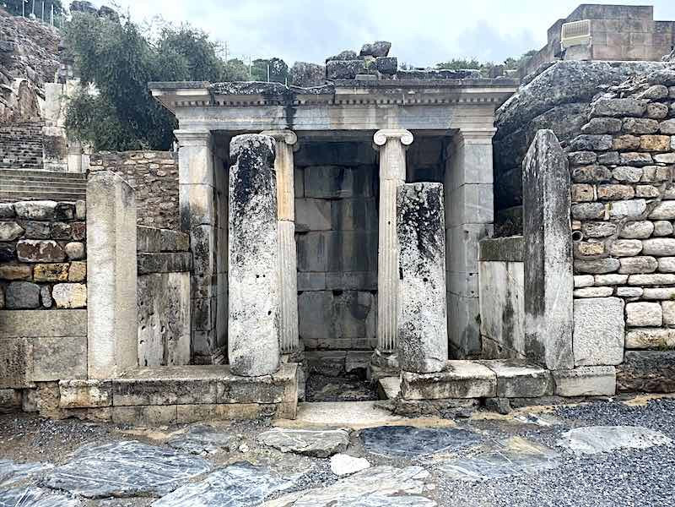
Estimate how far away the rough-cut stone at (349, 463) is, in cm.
386.5
